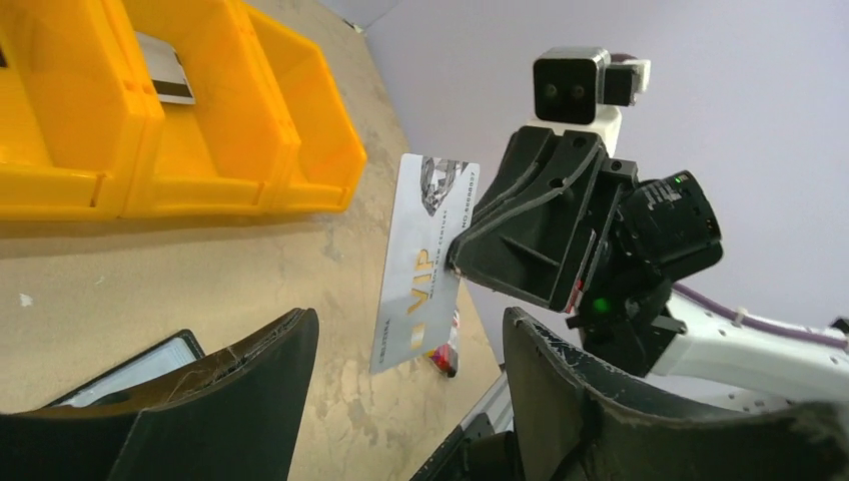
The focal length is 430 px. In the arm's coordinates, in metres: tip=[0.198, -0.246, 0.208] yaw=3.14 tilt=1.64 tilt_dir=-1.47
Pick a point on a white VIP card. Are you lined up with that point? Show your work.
White VIP card: pixel (438, 180)
Going straight down, the gripper lands at: (101, 458)
Error right in the picture ~ -0.016 m, after correcting for the viewing angle (in raw pixels, the point is right of the landing spot)
Error up in the picture ~ 0.044 m
Picture right, in the arm's axes = (cos(yaw), sin(yaw)) = (cos(3.14), sin(3.14)) = (-1.000, 0.002)
Picture up, in the arm's axes = (-sin(yaw), cos(yaw)) = (-0.002, -1.000)
Move = error right * picture right + error up * picture up = -0.016 * (-1.000, 0.002) + 0.044 * (-0.002, -1.000) = (0.016, -0.044) m
Target = tip + move = (0.198, -0.246) + (0.016, -0.044) = (0.214, -0.290) m
Length of the move = sqrt(0.016**2 + (-0.044)**2) = 0.047 m
Lined up (within 0.02 m)? 0.047 >= 0.02, so no
